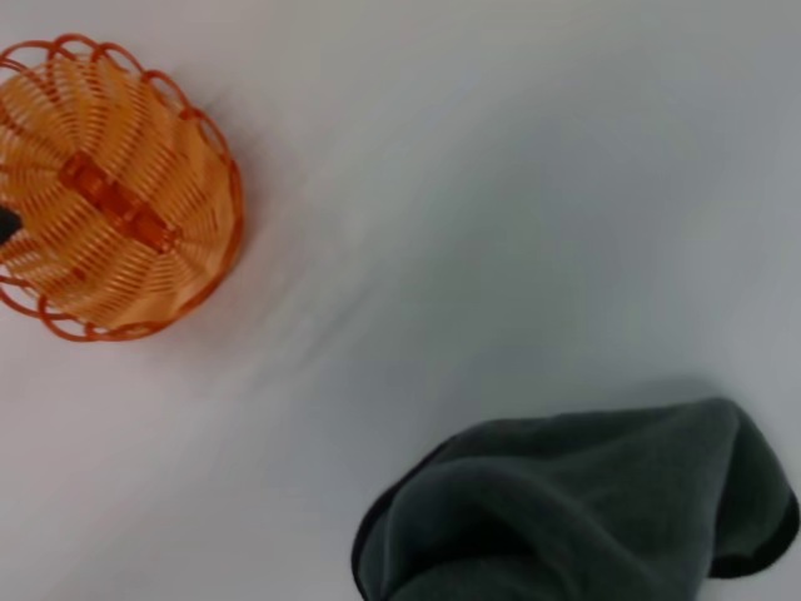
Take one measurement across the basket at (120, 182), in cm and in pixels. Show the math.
True span ≈ 13.3 cm
Edge pixels: (121, 48), (121, 339)
Span in the image = 339 − 48 = 291 px
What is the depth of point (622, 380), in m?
0.338
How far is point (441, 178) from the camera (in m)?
0.345
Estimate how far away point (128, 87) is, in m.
0.309
